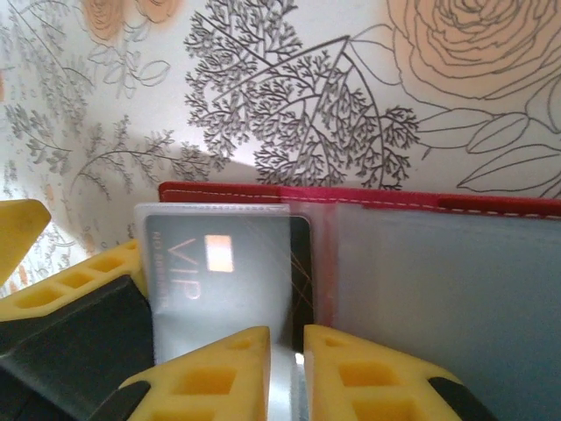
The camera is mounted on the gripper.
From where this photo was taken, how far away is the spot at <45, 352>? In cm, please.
8.6 centimeters, roughly.
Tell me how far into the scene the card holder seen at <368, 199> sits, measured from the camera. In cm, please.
About 8.3 centimeters from the camera.
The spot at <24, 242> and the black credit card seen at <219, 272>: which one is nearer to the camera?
Looks like the black credit card seen at <219, 272>.
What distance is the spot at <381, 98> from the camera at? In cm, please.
It's roughly 7.7 centimeters from the lens.
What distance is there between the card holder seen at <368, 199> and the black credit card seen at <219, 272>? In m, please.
Roughly 0.049 meters in a straight line.
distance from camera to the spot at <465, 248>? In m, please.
Close to 0.070 meters.
